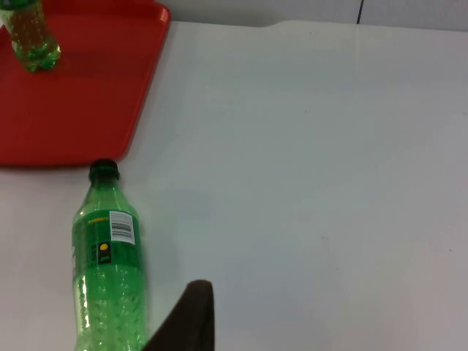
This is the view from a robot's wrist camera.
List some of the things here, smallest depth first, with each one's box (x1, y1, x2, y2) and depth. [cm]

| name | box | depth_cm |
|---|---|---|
| green plastic bottle | [72, 159, 147, 351] | 36.6 |
| red tray | [0, 0, 170, 166] | 57.7 |
| green plastic bottle | [0, 0, 61, 72] | 60.6 |

